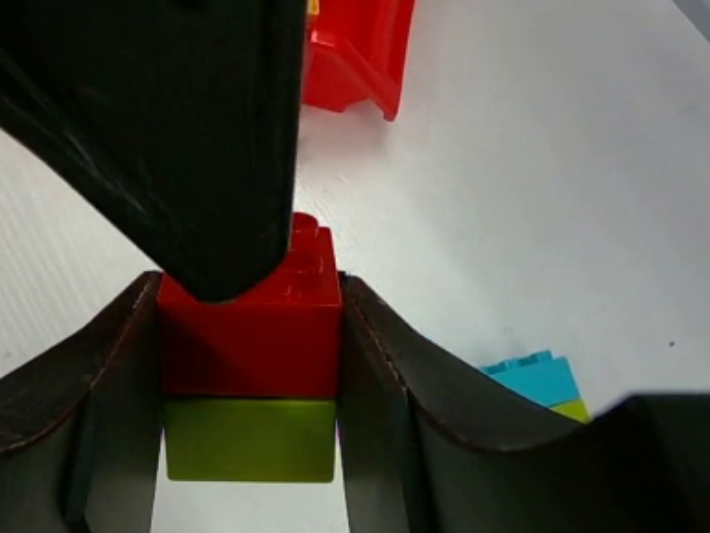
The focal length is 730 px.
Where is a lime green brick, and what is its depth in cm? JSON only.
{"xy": [220, 439], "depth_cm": 13.1}
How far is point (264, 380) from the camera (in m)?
0.13
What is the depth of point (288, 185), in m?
0.08
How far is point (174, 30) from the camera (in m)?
0.07
